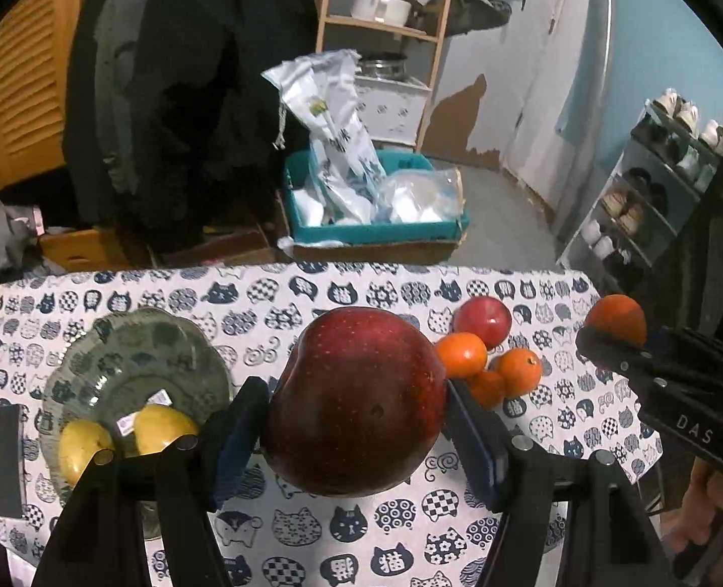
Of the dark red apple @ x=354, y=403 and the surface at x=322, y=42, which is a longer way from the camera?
the surface at x=322, y=42
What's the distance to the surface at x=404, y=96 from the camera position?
about 63 cm
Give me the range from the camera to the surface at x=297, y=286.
about 36 cm
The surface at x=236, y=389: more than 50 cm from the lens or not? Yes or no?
no
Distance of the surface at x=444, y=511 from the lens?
about 24 cm
